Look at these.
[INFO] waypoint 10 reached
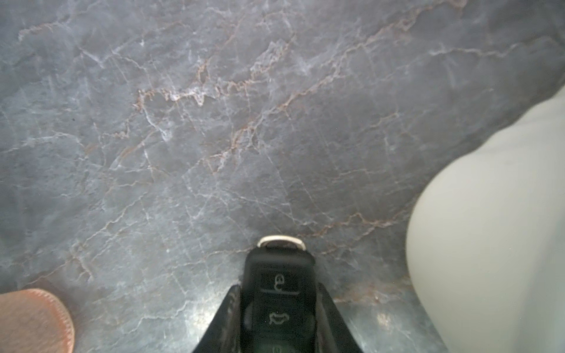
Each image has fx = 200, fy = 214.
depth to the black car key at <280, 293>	7.9 cm
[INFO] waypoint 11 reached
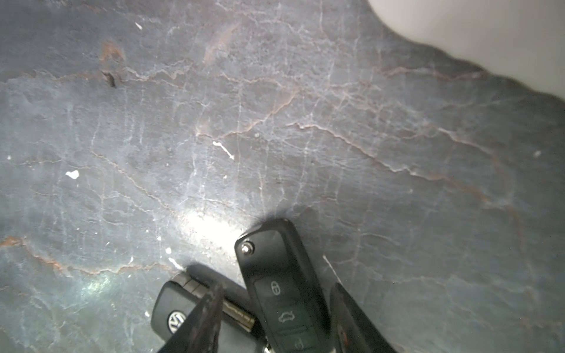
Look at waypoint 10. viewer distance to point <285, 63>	9.6 cm
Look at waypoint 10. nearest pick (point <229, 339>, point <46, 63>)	point <229, 339>
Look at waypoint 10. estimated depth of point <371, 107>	9.3 cm
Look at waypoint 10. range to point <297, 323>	7.7 cm
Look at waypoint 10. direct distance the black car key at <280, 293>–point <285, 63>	9.6 cm
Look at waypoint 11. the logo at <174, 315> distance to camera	10.6 cm
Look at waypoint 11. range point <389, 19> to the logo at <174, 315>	17.6 cm
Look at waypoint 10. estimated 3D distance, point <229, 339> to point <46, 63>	16.3 cm
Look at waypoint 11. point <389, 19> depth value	9.2 cm
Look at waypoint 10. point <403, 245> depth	9.2 cm
